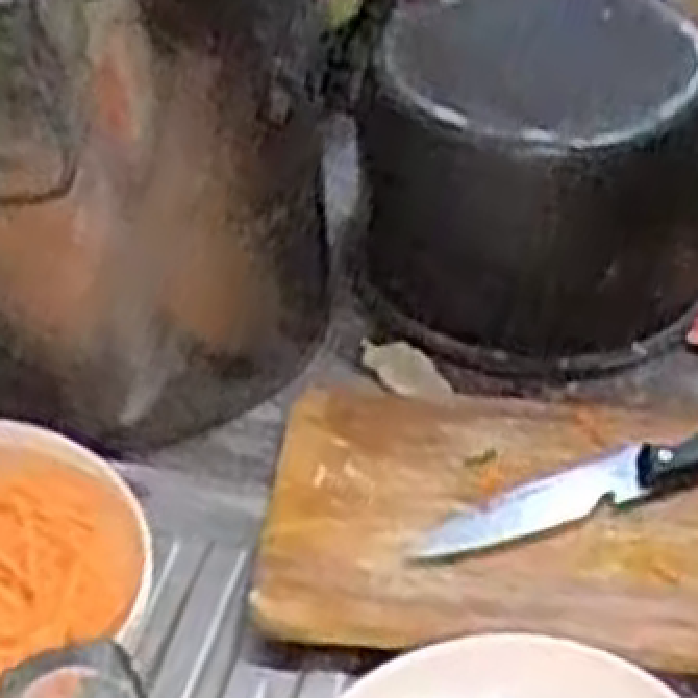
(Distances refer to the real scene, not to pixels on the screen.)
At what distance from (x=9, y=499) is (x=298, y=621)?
6.34 inches

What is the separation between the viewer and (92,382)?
0.921m

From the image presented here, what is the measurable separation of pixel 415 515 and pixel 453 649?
114mm

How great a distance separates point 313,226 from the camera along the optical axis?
3.254 ft

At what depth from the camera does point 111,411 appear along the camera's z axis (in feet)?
3.057

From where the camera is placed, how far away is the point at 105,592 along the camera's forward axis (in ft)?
2.559

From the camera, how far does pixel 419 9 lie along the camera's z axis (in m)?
1.080

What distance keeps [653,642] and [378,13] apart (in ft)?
1.853

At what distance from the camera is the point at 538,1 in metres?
1.016

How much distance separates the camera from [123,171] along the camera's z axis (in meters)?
0.874

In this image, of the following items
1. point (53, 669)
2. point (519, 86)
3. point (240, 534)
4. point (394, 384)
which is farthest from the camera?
point (519, 86)

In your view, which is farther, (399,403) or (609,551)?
(399,403)

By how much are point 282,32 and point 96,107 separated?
0.115 meters

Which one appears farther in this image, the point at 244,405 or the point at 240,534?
the point at 244,405

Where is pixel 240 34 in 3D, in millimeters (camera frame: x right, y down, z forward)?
(-55, -161, 871)

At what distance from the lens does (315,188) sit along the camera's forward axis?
0.987 m

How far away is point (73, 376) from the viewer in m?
0.919

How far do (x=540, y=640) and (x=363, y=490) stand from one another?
0.155m

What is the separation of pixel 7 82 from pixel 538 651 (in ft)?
1.163

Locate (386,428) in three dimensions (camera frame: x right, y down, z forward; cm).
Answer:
(2.1, 4.4, 91.7)

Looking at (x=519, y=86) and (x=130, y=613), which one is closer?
(x=130, y=613)

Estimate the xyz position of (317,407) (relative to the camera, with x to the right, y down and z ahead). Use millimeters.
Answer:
(-17, 33, 925)

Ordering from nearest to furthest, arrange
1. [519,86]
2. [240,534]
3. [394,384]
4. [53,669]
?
[53,669] < [240,534] < [394,384] < [519,86]
